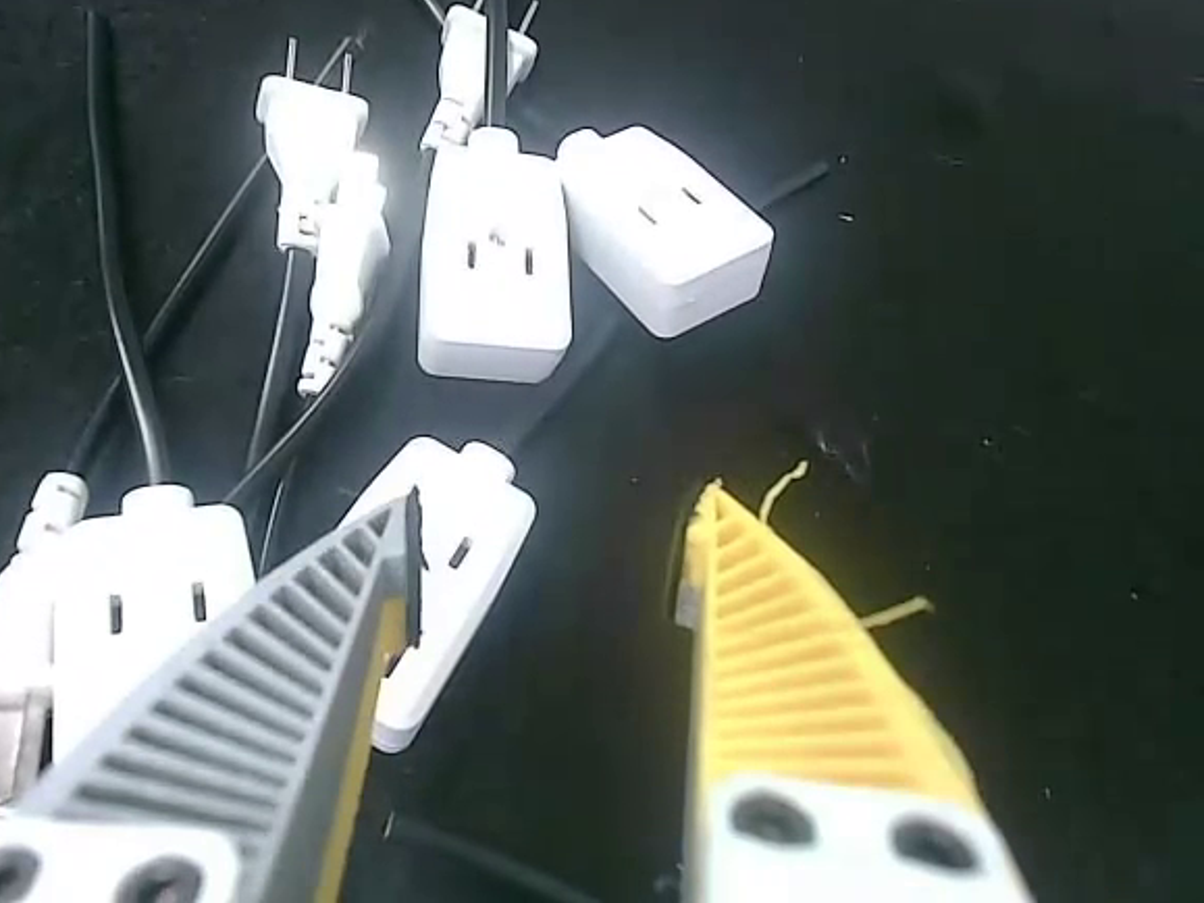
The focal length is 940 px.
Sweeping the angled socket at column 668, row 225 farther from the loose plug: fingers go on which side of the angled socket at column 668, row 225, right or left, in the camera view?
left

If a detector's box for the angled socket at column 668, row 225 landed squarely on the white socket block at column 466, row 560, is the box displaced to the left or right of where it belongs?
left

